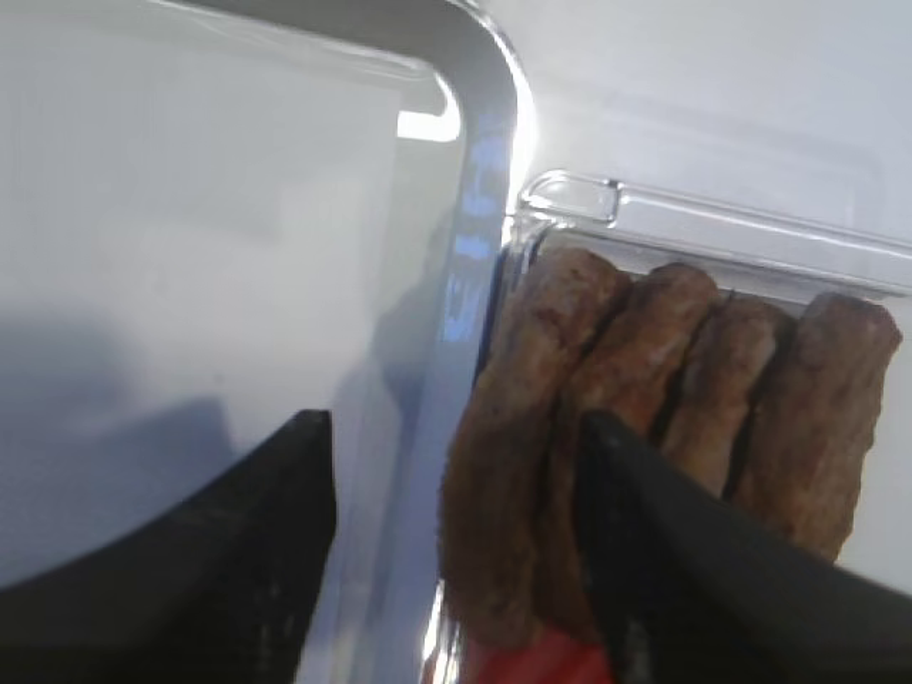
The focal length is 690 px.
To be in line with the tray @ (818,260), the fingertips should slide 10.9 centimetres right.
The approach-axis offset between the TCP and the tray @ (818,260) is 9.8 centimetres.
